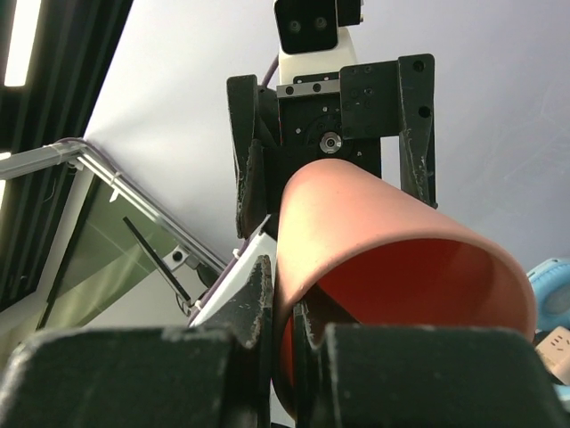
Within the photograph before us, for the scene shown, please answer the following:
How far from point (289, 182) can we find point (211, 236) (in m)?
0.617

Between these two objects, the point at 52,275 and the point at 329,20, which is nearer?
the point at 329,20

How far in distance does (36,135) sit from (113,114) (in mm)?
2082

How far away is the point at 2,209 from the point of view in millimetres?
2702

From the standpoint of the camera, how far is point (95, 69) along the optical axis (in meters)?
2.352

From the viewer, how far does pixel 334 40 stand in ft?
0.807

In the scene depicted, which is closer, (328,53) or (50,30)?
(328,53)

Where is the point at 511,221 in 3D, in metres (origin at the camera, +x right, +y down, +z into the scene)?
(0.371, 0.006, 0.574)

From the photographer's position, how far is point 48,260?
3.604 metres

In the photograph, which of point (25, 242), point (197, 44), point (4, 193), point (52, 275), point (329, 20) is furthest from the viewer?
point (52, 275)

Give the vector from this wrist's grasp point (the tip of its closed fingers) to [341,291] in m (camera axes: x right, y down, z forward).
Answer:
(0.027, 0.016, 0.018)

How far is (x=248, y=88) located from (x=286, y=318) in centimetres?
18.1

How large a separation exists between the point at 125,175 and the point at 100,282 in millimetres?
3303

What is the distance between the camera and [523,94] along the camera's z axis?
0.496m

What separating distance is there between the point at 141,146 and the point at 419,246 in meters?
0.746

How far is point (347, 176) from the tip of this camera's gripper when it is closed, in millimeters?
50

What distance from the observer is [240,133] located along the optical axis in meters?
0.227

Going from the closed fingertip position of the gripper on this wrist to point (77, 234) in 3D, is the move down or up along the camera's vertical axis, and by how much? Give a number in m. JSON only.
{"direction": "down", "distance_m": 0.140}

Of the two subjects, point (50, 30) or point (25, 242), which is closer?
point (50, 30)

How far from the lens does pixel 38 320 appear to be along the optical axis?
372.8 cm

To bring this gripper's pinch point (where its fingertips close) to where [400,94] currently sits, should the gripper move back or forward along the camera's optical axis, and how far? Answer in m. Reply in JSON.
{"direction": "forward", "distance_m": 0.071}

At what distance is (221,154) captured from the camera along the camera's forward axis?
0.711 meters

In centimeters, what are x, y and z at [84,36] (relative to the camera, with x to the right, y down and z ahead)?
(-127.5, -113.2, 215.0)

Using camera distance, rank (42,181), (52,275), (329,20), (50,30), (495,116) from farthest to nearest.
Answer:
(52,275)
(42,181)
(50,30)
(495,116)
(329,20)

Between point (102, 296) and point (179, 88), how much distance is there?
12.034 feet

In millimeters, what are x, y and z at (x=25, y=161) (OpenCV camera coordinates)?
(-524, -111, 687)

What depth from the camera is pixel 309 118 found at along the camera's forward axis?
26.1 cm
